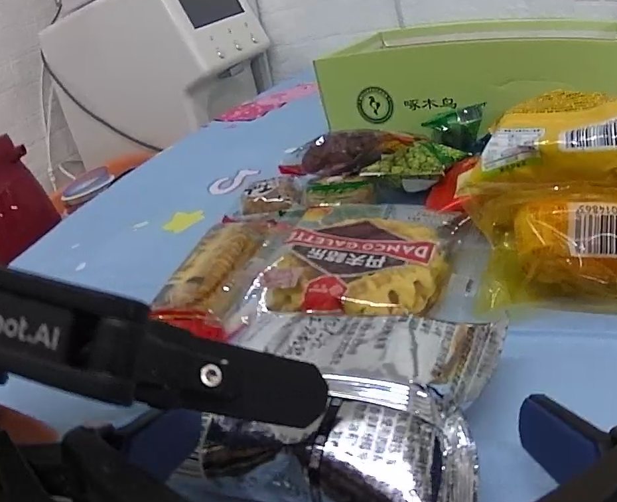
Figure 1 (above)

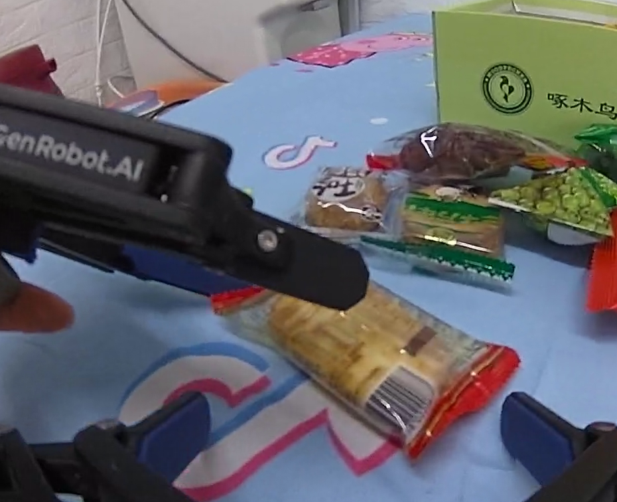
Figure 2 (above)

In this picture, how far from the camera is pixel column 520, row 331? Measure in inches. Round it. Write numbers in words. seven inches
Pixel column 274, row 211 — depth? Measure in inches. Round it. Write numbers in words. eleven inches
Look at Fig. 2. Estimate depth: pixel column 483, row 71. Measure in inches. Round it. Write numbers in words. twelve inches
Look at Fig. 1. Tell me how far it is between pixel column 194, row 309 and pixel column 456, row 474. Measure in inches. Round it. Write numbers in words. seven inches
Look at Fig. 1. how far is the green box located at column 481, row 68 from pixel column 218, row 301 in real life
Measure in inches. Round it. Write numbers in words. eleven inches
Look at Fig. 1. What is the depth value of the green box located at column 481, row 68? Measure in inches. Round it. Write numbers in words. fourteen inches
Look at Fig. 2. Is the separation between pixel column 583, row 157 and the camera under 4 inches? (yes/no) no
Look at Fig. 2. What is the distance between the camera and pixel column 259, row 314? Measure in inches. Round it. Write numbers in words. seven inches
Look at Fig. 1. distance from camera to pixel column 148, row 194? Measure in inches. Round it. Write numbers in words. twenty inches
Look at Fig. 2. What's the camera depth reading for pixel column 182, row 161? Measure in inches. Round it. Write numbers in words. three inches
